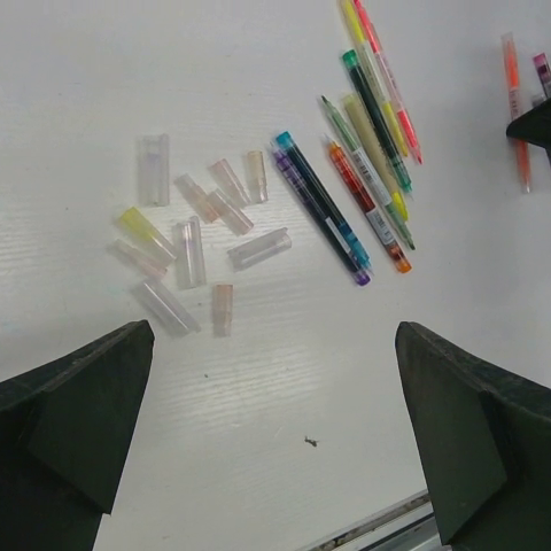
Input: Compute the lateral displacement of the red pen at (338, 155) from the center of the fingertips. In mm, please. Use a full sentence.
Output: Measured left/right from the fingertips, the red pen at (338, 155) sits 40 mm to the right.
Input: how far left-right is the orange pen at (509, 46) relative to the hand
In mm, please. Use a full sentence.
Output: The side offset from the fingertips to the orange pen at (509, 46) works out to 215 mm to the right.
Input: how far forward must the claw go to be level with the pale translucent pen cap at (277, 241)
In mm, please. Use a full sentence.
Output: In the pointing direction, the distance still to close between the jaws and the pale translucent pen cap at (277, 241) is 131 mm.
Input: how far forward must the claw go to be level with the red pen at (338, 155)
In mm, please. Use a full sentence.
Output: Projected onto the approach axis, the distance from the fingertips to the red pen at (338, 155) comes to 192 mm.
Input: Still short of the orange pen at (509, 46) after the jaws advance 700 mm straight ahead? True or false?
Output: False
